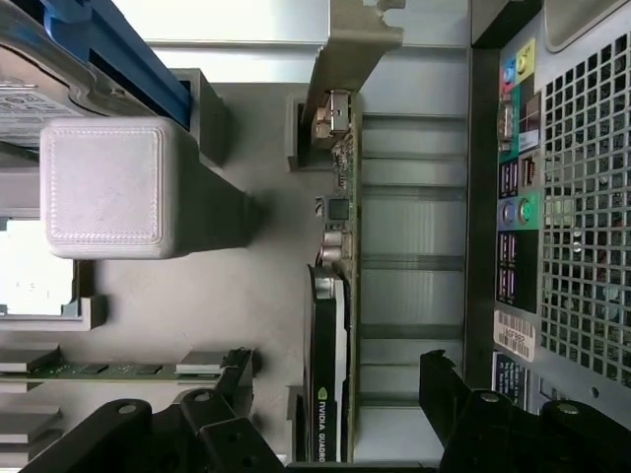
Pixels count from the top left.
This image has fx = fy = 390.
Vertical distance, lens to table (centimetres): 21.8
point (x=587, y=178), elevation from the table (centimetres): 8.5
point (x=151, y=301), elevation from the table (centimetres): 0.0
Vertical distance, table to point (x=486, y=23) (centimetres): 3.4
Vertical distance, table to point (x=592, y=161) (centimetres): 8.7
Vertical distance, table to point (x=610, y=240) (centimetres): 9.6
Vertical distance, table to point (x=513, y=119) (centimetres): 3.5
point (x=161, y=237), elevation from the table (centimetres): 14.1
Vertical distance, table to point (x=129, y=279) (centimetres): 0.0
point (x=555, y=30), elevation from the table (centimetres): 6.2
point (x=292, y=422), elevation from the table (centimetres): 4.0
